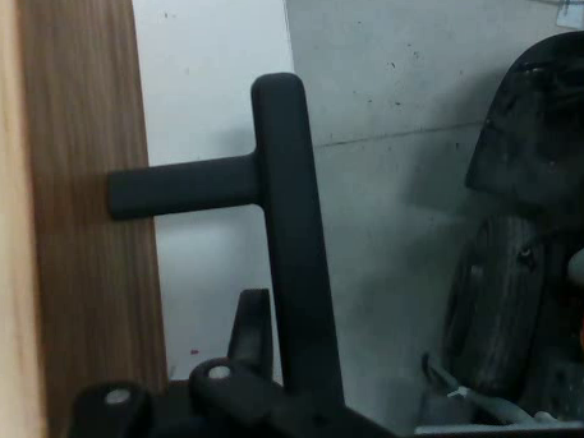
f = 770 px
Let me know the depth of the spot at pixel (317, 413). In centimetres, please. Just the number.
11.7
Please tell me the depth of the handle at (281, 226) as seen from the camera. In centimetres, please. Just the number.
20.8
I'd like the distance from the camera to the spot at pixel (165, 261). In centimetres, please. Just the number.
26.3
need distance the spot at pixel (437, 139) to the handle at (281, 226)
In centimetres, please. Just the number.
64.6
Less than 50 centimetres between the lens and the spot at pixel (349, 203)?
no
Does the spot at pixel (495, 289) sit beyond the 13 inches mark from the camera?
yes
